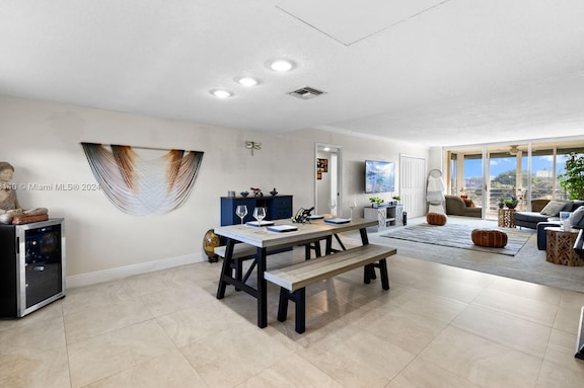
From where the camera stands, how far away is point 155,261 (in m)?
3.93

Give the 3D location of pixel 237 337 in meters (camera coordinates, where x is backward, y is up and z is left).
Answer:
(-2.25, -1.16, 0.43)

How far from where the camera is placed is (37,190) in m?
3.11

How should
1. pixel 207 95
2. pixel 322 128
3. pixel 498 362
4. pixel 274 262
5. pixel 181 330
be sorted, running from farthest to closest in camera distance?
pixel 322 128 > pixel 274 262 > pixel 207 95 > pixel 181 330 > pixel 498 362

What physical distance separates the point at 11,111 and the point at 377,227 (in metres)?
6.72

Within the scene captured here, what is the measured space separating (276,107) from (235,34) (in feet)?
5.54

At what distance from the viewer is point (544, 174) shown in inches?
301

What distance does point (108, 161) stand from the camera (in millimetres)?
3503

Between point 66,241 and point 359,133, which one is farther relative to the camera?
point 359,133

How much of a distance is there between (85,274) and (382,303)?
11.5 feet

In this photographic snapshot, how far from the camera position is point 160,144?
154 inches

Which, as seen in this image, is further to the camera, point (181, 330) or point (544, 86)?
point (544, 86)

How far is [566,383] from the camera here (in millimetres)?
1706

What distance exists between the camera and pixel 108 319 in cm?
256

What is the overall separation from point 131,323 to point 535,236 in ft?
25.2

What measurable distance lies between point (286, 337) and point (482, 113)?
4805 millimetres

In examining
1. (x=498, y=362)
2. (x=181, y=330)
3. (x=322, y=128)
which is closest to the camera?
(x=498, y=362)

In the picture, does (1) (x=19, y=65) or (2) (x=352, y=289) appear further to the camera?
(2) (x=352, y=289)

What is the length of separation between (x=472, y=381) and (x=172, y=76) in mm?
3170

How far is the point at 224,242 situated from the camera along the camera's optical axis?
443 cm

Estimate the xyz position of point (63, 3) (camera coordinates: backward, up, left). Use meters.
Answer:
(-1.39, 0.98, 1.17)

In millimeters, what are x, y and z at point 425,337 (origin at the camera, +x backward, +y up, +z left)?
(-2203, -1144, -1067)

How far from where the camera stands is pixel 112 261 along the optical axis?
11.8 feet
